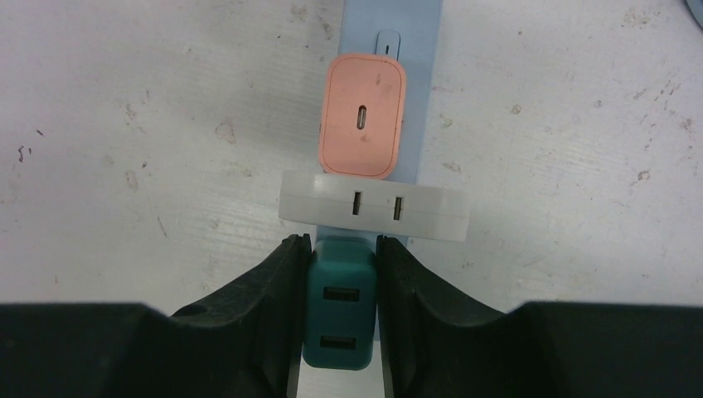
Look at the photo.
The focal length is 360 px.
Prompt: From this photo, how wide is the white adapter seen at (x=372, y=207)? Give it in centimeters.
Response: 1.6 cm.

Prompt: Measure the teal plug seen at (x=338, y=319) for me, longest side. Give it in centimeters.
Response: 4.8 cm.

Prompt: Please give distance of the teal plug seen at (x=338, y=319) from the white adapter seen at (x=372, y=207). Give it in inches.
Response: 1.7 in.

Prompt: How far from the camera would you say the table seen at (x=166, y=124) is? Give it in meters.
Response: 0.193 m.

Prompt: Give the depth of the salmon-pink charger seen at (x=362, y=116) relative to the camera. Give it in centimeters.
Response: 12.4 cm.

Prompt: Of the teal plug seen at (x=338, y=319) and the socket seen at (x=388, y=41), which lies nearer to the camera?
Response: The teal plug.

